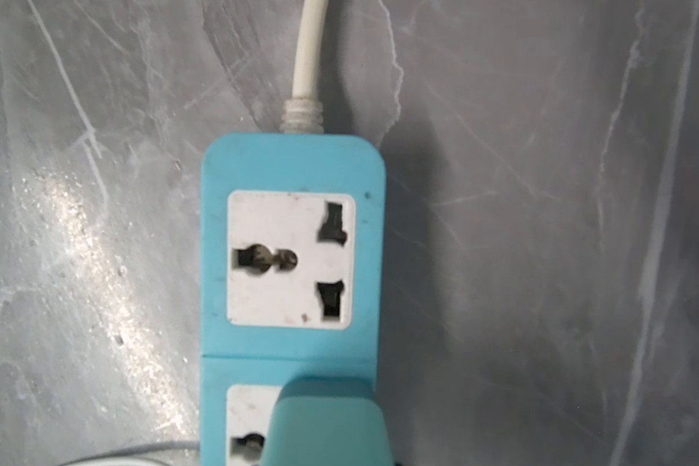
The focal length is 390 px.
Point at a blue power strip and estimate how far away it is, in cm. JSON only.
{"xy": [255, 352], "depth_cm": 9.4}
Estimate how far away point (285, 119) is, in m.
0.104
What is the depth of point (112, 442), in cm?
13.0
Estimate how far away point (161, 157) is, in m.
0.116
